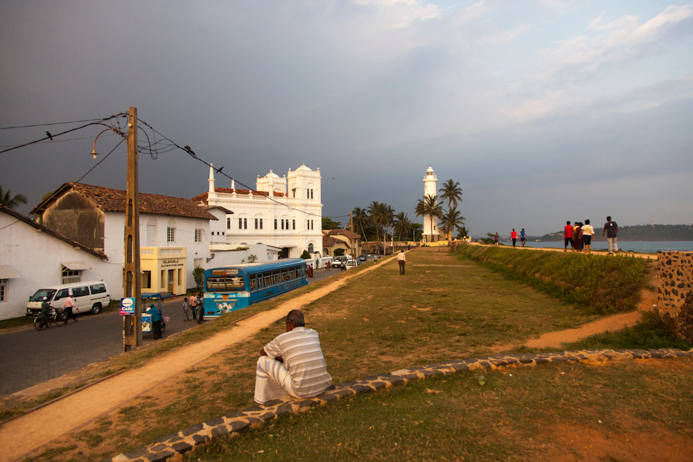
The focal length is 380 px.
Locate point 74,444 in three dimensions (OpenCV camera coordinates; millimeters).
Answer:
(-3181, 2497, 4488)

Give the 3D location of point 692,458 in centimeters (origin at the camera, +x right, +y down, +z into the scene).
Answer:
(325, 213, 360)

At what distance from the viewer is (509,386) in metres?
5.36

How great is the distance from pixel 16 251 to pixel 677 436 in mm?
25845

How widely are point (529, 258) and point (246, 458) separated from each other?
17252 mm

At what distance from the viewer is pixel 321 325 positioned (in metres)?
10.6

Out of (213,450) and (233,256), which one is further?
(233,256)

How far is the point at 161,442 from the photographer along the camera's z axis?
4.02 m

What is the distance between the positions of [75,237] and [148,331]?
54.2 feet

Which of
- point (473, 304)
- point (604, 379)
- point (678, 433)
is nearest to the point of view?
point (678, 433)

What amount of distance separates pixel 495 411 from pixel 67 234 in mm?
30780

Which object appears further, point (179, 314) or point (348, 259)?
point (348, 259)

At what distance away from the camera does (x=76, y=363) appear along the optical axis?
38.5 ft

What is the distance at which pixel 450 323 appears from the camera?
9977mm

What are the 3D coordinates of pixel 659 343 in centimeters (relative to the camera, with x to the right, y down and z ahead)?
(594, 213, 729)

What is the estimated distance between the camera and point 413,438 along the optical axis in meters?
4.03

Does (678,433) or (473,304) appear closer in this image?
(678,433)

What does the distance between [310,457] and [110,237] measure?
88.5 ft

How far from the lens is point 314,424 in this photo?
437cm

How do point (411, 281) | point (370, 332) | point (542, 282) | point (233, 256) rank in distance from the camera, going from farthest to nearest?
point (233, 256) > point (411, 281) > point (542, 282) > point (370, 332)

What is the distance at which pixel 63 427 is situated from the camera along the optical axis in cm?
503

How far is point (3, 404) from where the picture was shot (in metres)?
5.94

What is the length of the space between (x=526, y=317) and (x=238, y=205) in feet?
157
